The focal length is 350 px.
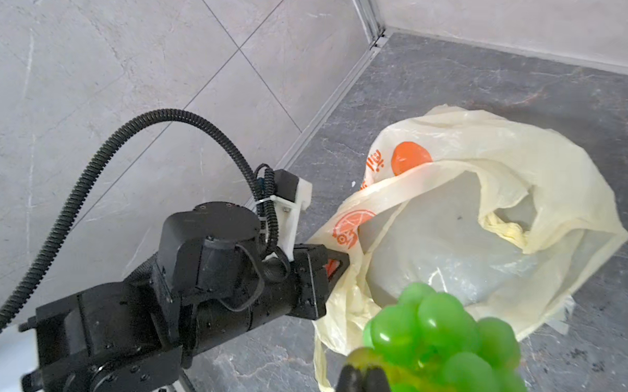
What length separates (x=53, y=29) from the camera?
0.487m

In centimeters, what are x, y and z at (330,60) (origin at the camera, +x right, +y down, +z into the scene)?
(4.1, -28.0, 76.2)

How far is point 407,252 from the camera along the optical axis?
1.604 feet

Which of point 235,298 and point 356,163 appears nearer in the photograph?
point 235,298

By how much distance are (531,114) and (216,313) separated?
0.489 m

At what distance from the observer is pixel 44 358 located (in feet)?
0.861

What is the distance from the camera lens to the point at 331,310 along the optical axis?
1.386 feet

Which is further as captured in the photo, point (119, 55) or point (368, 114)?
point (368, 114)

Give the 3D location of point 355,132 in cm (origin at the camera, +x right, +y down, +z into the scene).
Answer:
(8.1, -11.1, 64.8)

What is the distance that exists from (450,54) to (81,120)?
1.969 feet

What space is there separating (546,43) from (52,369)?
2.272ft

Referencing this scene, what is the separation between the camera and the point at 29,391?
9.75 inches

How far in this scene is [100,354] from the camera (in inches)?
10.28

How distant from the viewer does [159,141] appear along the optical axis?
61.8 cm

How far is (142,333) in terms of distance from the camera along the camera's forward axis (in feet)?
0.930

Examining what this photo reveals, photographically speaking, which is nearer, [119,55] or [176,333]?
[176,333]

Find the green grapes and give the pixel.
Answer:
[462,387]

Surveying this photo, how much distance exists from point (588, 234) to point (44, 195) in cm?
69.2
